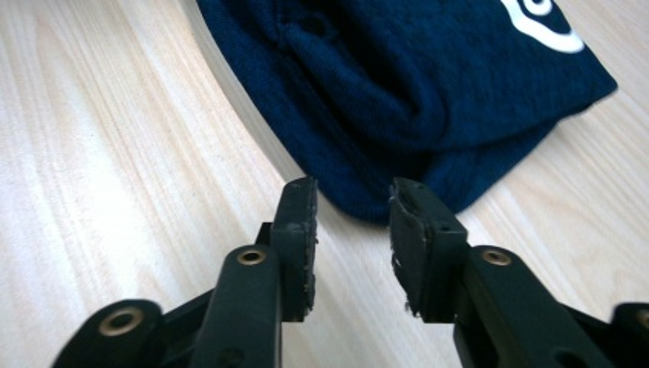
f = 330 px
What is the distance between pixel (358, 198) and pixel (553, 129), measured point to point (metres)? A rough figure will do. 0.14 metres
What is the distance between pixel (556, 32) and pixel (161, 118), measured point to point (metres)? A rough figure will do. 0.20 metres
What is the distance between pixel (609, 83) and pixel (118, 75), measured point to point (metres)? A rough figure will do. 0.25 metres
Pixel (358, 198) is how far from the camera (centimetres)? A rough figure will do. 15 centimetres
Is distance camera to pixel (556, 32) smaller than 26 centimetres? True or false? True
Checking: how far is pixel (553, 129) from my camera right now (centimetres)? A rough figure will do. 20 centimetres
